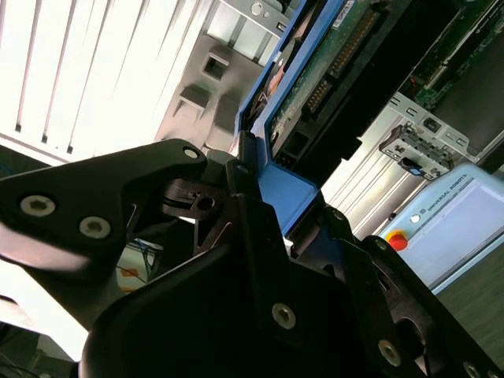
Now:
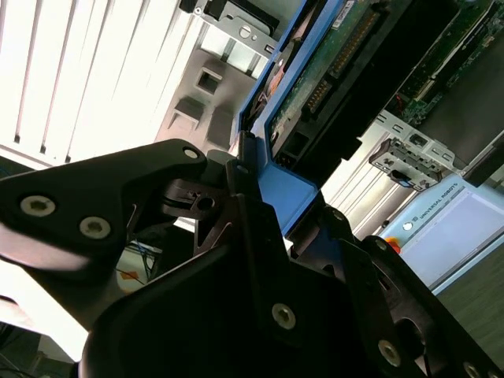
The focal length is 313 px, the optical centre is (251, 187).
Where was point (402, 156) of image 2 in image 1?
[414, 143]
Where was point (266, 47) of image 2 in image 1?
[278, 25]
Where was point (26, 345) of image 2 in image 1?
[25, 343]
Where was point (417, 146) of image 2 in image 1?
[431, 131]
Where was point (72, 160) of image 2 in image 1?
[73, 151]
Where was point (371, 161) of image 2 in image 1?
[381, 149]
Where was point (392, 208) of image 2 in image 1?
[400, 199]
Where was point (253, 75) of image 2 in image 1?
[260, 62]
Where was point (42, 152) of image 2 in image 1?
[44, 141]
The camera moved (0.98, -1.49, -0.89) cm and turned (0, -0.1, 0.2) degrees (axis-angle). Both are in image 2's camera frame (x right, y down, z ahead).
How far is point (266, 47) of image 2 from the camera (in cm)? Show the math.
Same point in image 1: (278, 25)
Lens distortion: small
Without the rotation = (278, 25) rotated by (0, 0.1, -0.2) degrees = (278, 25)
Parallax in y = 25 - 47 = -22 px
Pixels from centre = 25 - 187 = -162 px
Depth = (focal length × move down - pixels from centre × move ahead) / parallax = (313 × (-1.49) - (-162) × (-0.89)) / (-22) = (-466.37 - 144.18) / (-22) = -610.55 / (-22) = 27.8 cm
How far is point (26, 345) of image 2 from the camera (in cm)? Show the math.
Same point in image 1: (25, 343)
Lens distortion: small
Without the rotation = (25, 343) rotated by (0, 0.1, -0.2) degrees = (26, 344)
Parallax in y = 344 - 345 = -1 px, too small to triangulate
Depth ≈ 193.0 cm
